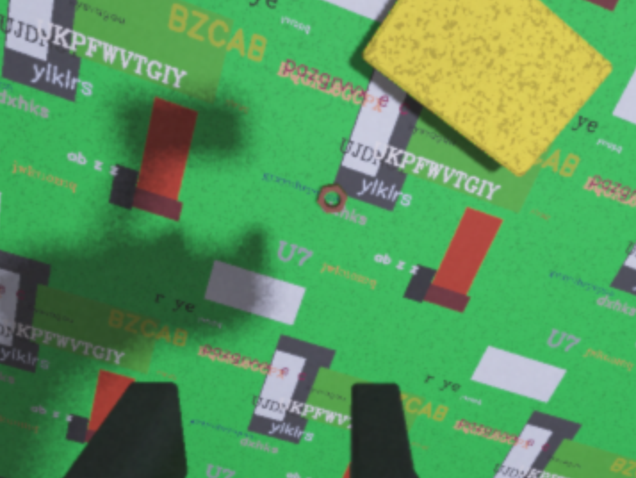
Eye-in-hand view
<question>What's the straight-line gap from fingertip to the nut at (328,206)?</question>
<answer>8.4 in</answer>
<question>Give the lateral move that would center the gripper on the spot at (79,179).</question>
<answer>left: 5.7 in</answer>
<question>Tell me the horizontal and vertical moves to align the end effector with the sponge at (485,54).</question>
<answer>right: 3.4 in, up: 3.1 in</answer>
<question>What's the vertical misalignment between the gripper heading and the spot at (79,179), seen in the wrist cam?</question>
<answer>up: 0.4 in</answer>
